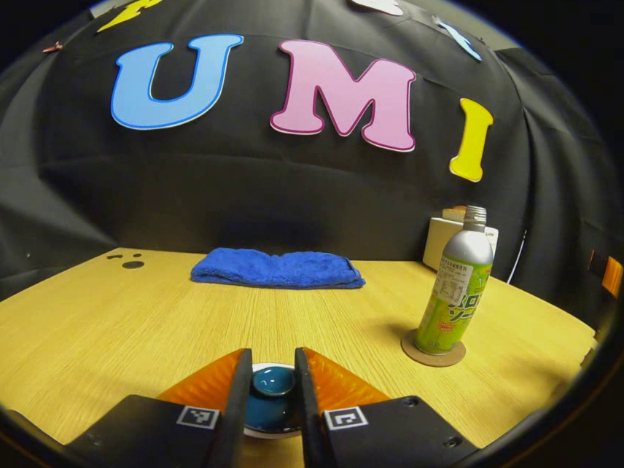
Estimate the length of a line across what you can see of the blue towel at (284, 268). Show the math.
Real size ≈ 34.6 cm
Opposite edges: (195, 265), (359, 272)
Apparent size = √((359 - 195)² + (272 - 265)²) = 164 px
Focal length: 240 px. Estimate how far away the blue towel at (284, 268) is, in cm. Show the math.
Depth = focal length × real size / apparent size = 240 × 34.6 / 164 = 50.6 cm
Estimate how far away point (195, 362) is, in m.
0.210
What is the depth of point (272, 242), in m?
0.623
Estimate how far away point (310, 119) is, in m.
0.499
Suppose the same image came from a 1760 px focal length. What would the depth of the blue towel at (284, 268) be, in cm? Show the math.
Depth = focal length × real size / apparent size = 1760 × 34.6 / 164 = 371.3 cm
